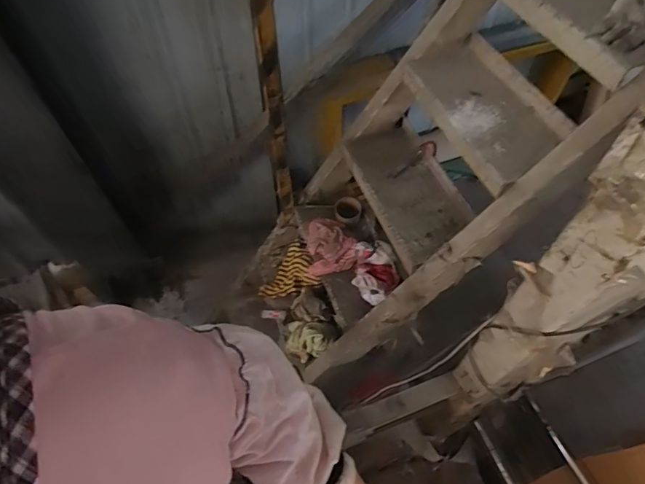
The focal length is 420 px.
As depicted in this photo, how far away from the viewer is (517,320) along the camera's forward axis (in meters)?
0.79

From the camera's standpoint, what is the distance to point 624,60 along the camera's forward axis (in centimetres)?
72.1

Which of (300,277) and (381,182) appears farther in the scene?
(300,277)

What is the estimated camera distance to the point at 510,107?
0.99 metres

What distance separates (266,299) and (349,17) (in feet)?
4.71

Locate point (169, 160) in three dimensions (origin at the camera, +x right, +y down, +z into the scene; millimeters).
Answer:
(-753, -400, 2073)

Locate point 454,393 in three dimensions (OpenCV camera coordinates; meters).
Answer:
(0.359, 0.413, 1.126)

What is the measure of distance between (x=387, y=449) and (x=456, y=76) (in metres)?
1.33

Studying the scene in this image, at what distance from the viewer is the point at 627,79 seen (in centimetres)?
72.7

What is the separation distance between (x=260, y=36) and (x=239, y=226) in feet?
5.17

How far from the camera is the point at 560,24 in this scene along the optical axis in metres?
0.78

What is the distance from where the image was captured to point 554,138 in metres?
0.89

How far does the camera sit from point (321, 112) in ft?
6.90

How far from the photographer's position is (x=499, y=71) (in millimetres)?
1024

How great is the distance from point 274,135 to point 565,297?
0.79m

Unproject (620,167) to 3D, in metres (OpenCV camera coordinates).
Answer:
(0.355, -0.089, 0.494)

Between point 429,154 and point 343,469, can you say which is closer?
point 343,469

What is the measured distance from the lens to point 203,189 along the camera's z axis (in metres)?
2.22

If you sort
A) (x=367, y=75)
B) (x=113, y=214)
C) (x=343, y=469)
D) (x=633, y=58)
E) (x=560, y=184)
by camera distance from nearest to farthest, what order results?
1. (x=343, y=469)
2. (x=633, y=58)
3. (x=560, y=184)
4. (x=113, y=214)
5. (x=367, y=75)

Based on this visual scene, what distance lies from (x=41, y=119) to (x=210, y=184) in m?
0.84

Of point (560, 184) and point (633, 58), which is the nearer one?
point (633, 58)

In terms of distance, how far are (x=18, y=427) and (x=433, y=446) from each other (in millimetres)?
1725

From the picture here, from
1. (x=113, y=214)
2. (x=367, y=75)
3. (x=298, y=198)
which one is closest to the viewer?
(x=298, y=198)
